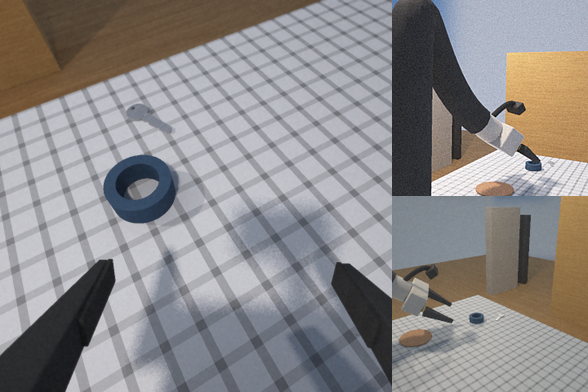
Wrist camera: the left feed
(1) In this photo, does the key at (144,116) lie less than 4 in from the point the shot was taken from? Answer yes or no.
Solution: No.
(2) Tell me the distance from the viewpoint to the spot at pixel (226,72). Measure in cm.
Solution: About 30.1 cm.
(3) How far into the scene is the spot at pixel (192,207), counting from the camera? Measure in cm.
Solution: About 21.9 cm.
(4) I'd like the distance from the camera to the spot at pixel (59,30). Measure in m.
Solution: About 2.209 m.
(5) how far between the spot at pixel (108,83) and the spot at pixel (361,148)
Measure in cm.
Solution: About 25.3 cm.
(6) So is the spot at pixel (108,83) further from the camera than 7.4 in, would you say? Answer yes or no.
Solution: Yes.
